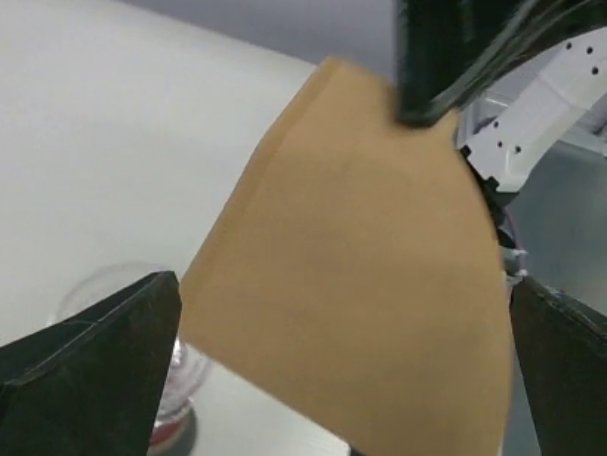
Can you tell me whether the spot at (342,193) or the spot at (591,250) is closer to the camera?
the spot at (342,193)
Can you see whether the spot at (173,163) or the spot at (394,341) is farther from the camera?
the spot at (173,163)
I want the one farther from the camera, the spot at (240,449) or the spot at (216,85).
the spot at (216,85)
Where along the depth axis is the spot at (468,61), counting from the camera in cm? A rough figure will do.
~18 cm
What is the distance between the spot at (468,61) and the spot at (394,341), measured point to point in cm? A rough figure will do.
~9 cm
